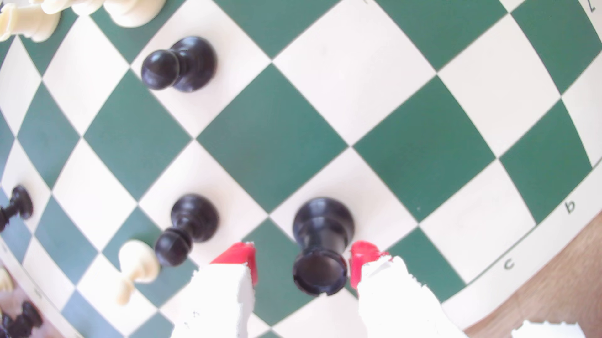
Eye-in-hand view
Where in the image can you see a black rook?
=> (320, 246)
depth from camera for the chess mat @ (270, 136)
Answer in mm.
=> 124 millimeters
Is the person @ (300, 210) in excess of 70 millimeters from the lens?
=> I'd need a view that shows the person, and this one doesn't.
